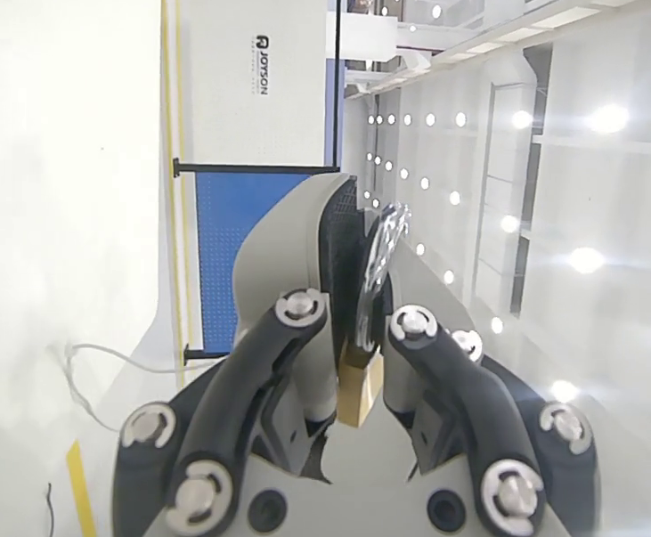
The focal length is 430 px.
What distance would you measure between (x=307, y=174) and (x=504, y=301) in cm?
385.5

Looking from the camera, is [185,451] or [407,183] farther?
[407,183]

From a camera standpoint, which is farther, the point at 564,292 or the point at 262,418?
the point at 564,292

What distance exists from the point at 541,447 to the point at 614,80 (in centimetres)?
510.3

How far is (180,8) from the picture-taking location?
2.544 m

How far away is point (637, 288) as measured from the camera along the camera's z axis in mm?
3889

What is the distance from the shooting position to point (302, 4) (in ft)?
8.356

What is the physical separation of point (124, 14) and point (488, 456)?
1.633ft

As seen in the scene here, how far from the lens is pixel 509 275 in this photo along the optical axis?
550.4 centimetres

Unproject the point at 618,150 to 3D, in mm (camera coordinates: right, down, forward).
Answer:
(2946, -1169, 3879)

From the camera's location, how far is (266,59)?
2.660m

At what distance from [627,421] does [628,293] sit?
130.9 centimetres

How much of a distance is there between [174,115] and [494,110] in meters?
4.405

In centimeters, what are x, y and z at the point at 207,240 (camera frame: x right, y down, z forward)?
(-81.0, -19.4, 302.4)

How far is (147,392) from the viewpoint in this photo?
2.600m

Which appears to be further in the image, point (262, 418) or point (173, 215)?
point (173, 215)

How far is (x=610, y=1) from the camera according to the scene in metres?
3.504

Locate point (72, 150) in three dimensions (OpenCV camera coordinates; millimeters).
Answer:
(-203, -94, 345)

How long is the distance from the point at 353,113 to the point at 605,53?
4.253 meters

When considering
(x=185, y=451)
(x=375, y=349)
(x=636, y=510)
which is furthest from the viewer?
(x=636, y=510)

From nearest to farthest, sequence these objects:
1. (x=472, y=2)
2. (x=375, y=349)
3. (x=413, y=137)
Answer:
(x=375, y=349), (x=472, y=2), (x=413, y=137)

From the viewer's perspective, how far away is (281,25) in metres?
2.588

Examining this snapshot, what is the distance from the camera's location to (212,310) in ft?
10.601
